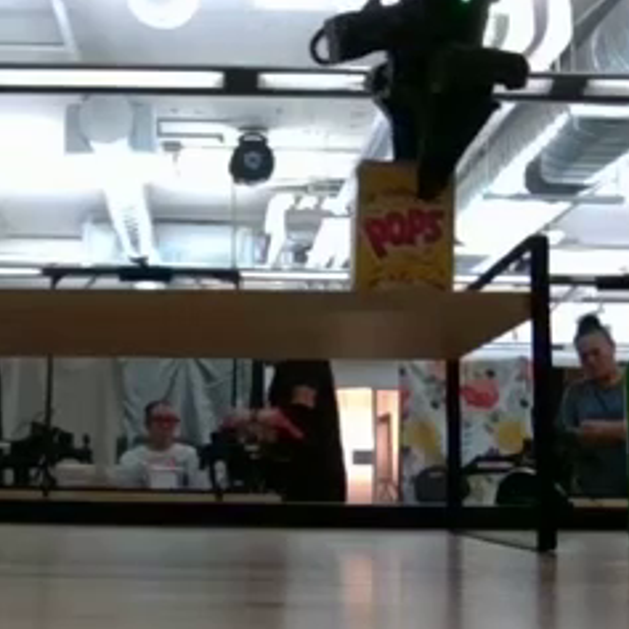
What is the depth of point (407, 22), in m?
0.59
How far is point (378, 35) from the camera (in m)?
0.58
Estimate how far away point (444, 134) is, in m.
0.61
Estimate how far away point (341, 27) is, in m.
0.59
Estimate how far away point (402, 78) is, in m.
0.66
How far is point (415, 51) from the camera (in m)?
0.60
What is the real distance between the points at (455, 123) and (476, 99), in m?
0.03
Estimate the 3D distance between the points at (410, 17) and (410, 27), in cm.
0.8
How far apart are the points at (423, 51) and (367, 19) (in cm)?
5.0
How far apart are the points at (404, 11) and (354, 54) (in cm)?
4.4
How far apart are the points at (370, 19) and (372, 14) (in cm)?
0.4
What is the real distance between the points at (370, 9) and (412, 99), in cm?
6.6
